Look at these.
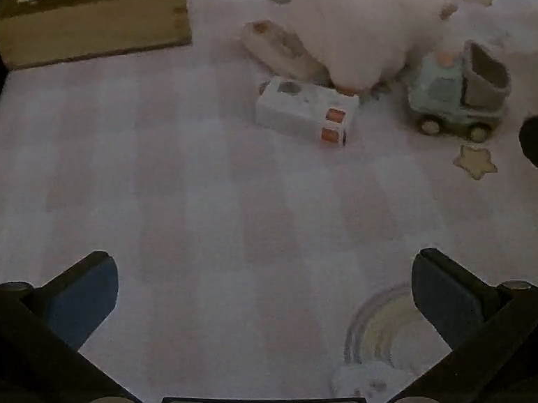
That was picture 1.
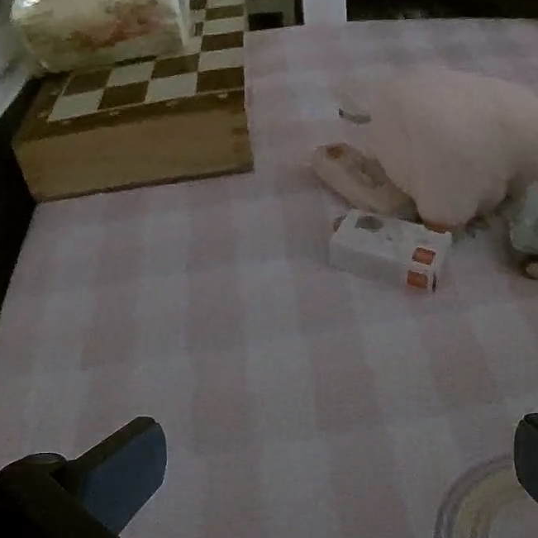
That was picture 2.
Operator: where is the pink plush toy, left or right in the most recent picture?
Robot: right
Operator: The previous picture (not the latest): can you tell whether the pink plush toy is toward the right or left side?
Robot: right
